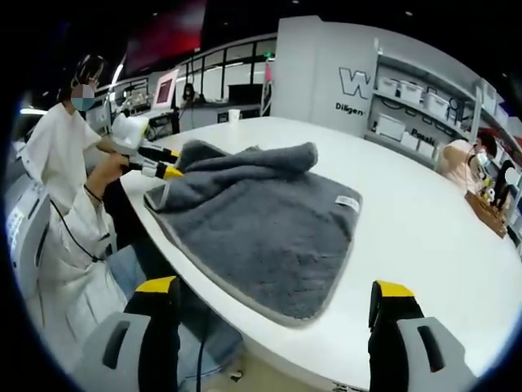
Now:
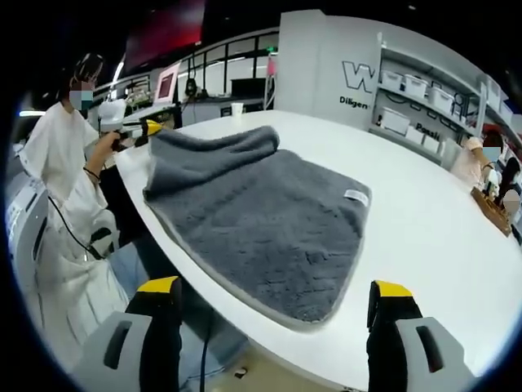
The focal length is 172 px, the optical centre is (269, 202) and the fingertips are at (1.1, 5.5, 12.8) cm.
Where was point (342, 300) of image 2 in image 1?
[332, 299]
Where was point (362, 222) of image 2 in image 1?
[352, 226]
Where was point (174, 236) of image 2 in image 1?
[174, 239]
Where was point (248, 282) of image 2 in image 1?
[243, 282]
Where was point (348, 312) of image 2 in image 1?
[338, 310]
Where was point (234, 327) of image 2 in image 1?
[229, 324]
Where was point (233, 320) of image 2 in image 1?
[229, 317]
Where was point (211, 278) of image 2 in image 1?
[208, 278]
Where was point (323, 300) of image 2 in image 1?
[313, 299]
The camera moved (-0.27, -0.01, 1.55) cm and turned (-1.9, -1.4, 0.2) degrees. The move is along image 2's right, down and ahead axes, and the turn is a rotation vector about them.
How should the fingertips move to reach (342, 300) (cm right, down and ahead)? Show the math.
In image 1: (332, 299)
Lens distortion: too large to triangulate
Depth ≈ 15.3 cm
Right of the camera ≈ 7.9 cm
Down from the camera ≈ 10.6 cm
From the fingertips = (right, down, depth) - fingertips = (7.9, 10.6, 15.3) - (1.1, 5.5, 12.8) = (6.8, 5.1, 2.5) cm
Would closing now pinch that exact spot? no
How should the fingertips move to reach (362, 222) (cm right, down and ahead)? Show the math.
In image 1: (352, 226)
Lens distortion: too large to triangulate
Depth ≈ 24.5 cm
Right of the camera ≈ 14.8 cm
Down from the camera ≈ 3.1 cm
From the fingertips = (right, down, depth) - fingertips = (14.8, 3.1, 24.5) - (1.1, 5.5, 12.8) = (13.7, -2.4, 11.7) cm
Would closing now pinch that exact spot? no
